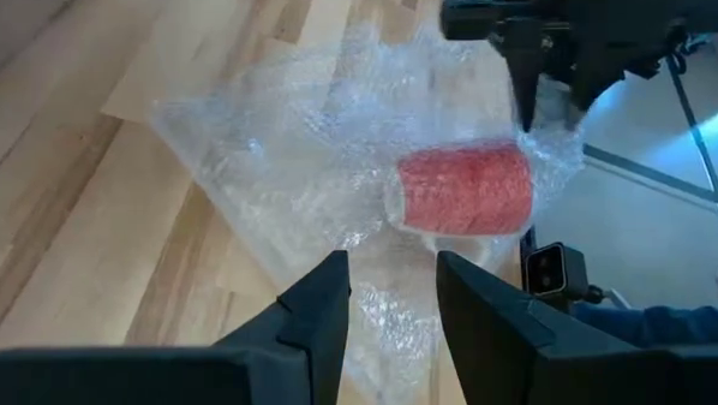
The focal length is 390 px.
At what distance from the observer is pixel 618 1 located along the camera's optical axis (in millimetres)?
225

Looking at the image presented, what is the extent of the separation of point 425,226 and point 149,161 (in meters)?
0.23

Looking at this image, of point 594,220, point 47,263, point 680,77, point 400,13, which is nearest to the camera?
point 47,263

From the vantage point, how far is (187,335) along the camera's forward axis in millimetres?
268

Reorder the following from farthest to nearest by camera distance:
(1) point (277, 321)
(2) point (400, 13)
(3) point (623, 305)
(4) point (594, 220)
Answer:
(4) point (594, 220)
(3) point (623, 305)
(2) point (400, 13)
(1) point (277, 321)

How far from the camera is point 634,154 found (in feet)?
6.22

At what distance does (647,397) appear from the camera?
1.50 inches

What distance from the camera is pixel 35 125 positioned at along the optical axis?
29.9 cm

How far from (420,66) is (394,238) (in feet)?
0.77

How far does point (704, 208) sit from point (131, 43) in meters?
2.42

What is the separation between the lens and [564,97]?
0.963 feet

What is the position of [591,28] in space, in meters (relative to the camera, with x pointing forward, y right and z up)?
(0.247, 0.149, 0.112)

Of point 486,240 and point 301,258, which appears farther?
point 486,240

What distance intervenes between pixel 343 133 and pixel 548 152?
7.35 inches

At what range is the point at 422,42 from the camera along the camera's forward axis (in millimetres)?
494

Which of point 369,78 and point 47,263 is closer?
point 47,263

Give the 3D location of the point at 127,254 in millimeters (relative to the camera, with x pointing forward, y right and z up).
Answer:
(279, -167, -37)

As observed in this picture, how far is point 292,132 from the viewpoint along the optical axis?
14.57 inches

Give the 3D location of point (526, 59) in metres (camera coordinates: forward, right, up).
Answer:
(0.271, 0.117, 0.100)

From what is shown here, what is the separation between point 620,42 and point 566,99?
5.4 cm

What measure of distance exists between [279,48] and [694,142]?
258.3 centimetres

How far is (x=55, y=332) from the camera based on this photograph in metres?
0.25

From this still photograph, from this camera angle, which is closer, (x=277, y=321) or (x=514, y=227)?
(x=277, y=321)
